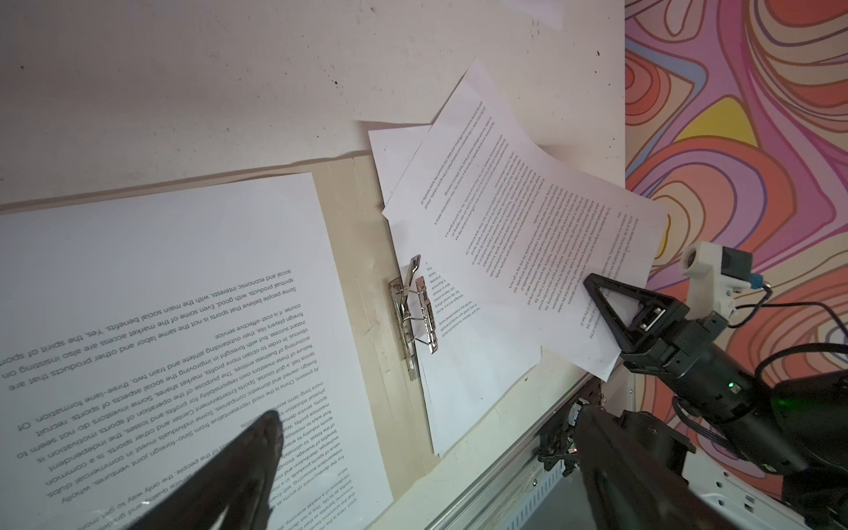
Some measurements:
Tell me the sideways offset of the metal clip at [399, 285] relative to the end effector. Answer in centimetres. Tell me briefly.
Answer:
About 2.1 cm to the left, I think.
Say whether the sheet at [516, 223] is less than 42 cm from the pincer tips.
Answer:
yes
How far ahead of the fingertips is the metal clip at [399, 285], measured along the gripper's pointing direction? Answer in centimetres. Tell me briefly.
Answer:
18.0 cm or so.
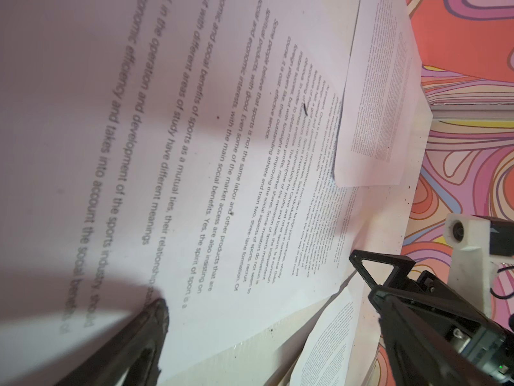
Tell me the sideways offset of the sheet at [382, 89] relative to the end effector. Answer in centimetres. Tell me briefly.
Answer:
About 13.1 cm to the right, I think.
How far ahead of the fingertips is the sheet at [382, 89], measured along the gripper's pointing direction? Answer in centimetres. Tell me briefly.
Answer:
20.6 cm or so.
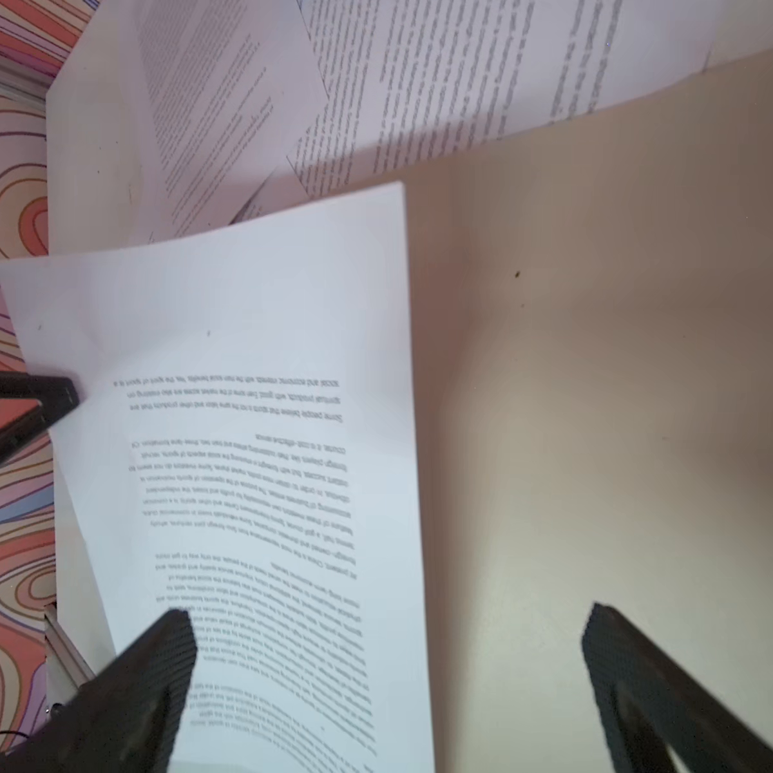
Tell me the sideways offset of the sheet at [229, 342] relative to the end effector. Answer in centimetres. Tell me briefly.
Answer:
About 6.7 cm to the left, I think.
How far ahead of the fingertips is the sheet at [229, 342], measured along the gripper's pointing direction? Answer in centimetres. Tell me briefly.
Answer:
11.9 cm or so.
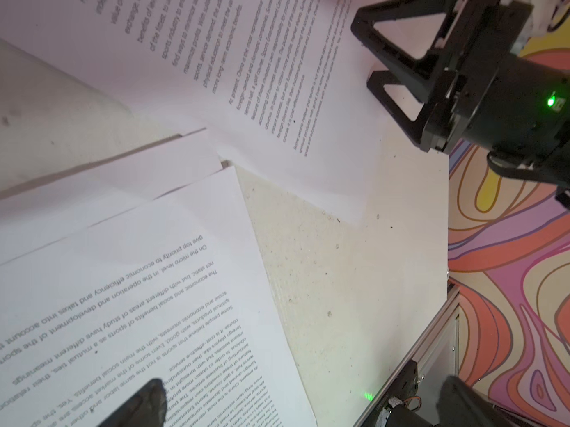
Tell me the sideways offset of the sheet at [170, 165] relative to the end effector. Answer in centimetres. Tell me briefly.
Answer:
About 7.6 cm to the left, I think.
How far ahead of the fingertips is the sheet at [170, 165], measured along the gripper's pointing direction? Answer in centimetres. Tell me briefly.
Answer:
10.8 cm or so.
